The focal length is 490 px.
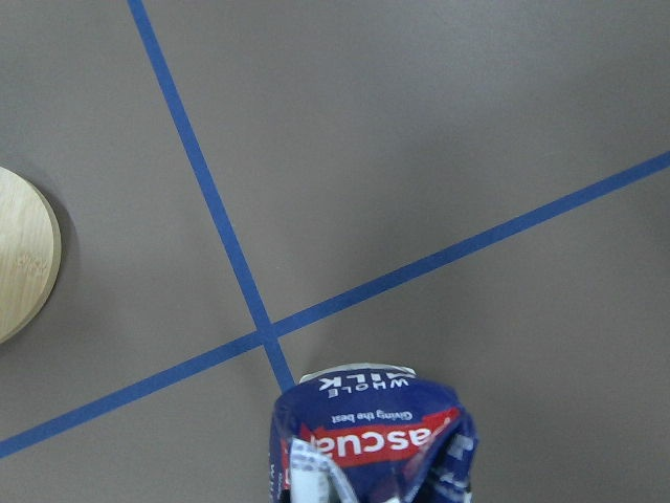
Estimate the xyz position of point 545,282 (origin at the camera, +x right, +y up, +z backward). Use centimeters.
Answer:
(14.1, -1.9, -32.6)

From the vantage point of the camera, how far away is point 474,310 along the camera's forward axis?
323mm

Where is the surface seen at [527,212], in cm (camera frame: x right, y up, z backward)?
(13.2, 2.9, -33.5)

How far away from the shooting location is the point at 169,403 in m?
0.314

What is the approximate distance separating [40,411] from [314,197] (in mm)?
226

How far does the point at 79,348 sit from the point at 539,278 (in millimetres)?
309

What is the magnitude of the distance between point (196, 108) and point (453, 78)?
0.609 feet

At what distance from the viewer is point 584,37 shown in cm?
35.6

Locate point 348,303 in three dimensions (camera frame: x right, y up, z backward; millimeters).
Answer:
(8, -33, -324)

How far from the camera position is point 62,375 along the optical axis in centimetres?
31.6

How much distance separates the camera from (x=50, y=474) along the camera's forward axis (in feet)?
1.006

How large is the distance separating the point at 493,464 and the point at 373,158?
0.707ft

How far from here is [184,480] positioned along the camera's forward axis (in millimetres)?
306

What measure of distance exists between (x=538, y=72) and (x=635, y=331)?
0.629 ft

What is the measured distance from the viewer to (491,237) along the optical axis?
331 millimetres

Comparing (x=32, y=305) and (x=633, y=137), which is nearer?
(x=32, y=305)

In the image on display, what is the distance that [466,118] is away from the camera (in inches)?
13.59

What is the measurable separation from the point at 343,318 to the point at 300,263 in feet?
0.153

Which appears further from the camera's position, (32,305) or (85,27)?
(85,27)

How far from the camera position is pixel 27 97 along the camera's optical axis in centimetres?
34.8

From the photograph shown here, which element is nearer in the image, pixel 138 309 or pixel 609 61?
pixel 138 309
